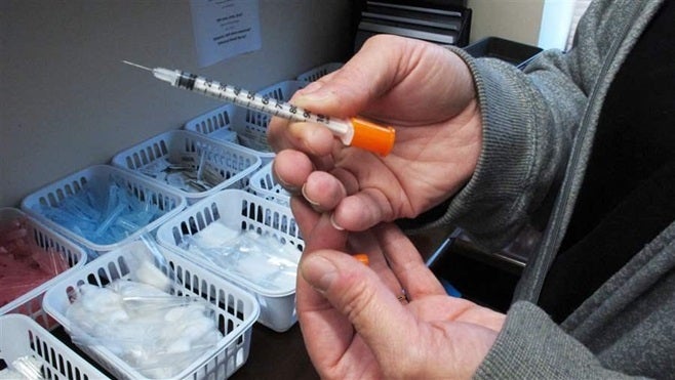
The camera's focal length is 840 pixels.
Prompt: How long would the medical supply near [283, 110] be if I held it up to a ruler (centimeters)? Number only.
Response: 12.0

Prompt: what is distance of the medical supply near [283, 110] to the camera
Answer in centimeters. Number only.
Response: 36.3

